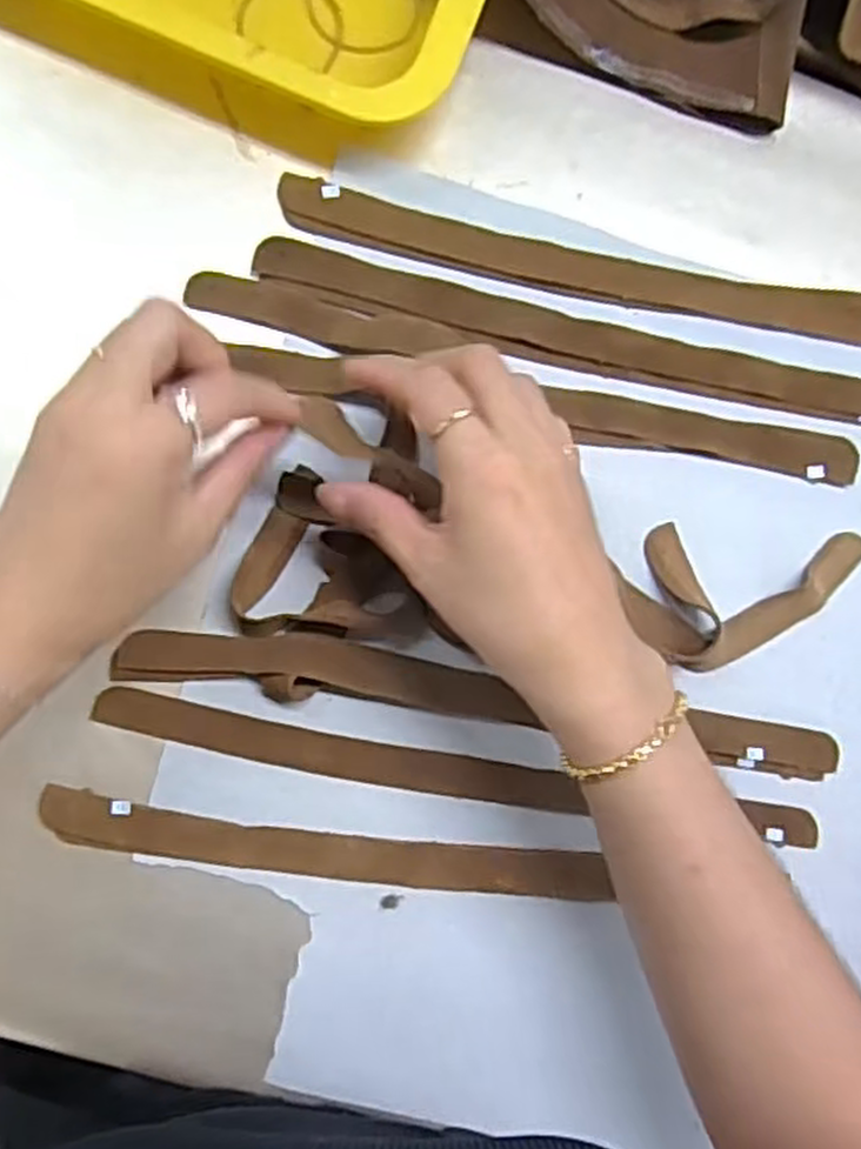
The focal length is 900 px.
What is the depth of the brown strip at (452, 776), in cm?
39.6
